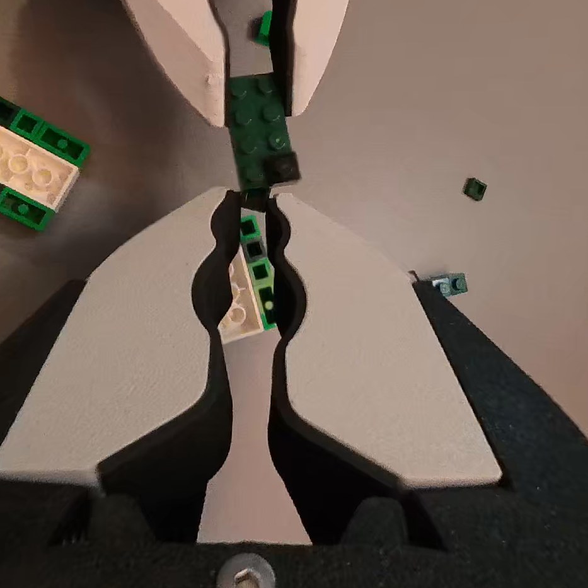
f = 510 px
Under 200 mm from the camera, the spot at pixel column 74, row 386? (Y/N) Y
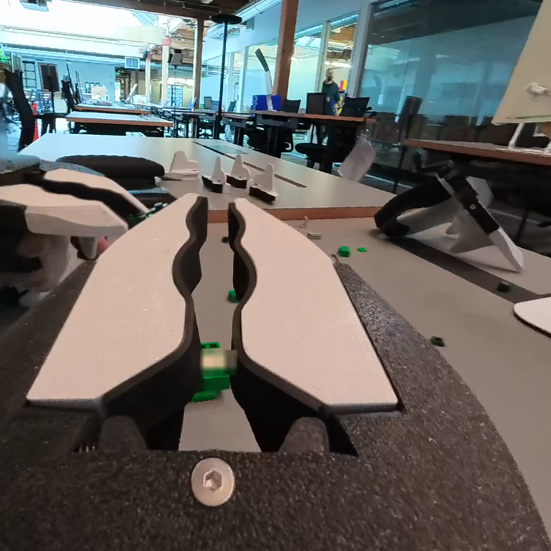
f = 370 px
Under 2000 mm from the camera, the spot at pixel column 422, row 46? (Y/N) N
